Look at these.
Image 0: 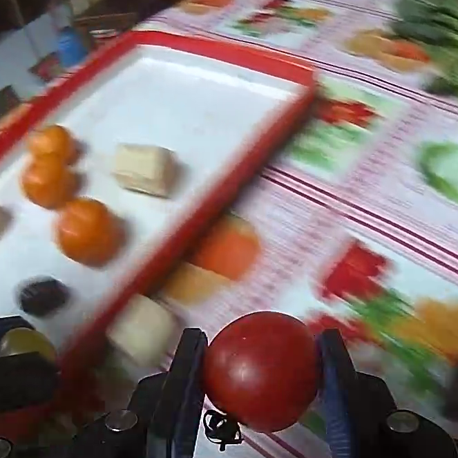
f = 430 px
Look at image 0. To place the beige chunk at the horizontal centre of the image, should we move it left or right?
right
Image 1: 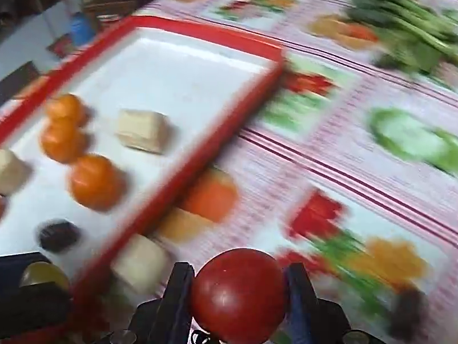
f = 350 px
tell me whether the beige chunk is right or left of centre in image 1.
left
